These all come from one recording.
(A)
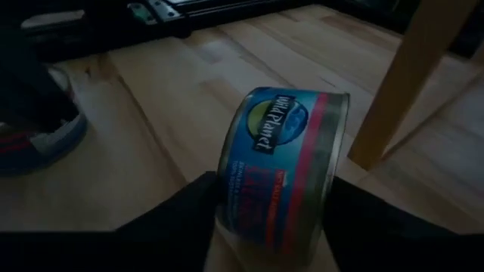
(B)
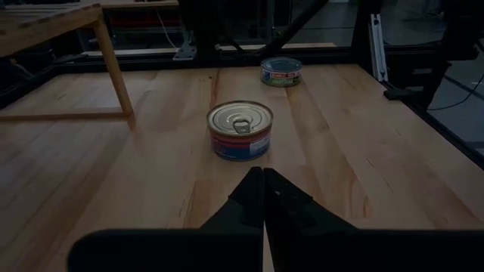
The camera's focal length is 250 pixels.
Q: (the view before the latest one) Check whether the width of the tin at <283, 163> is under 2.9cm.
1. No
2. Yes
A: 1.
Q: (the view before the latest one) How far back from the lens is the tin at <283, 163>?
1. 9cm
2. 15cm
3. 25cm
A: 1.
